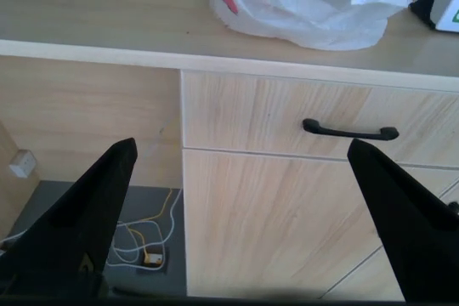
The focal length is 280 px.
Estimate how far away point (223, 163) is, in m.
0.44
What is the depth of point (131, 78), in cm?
84.7
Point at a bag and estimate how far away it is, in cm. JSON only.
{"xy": [327, 25], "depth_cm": 26.2}
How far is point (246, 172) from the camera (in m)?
0.45
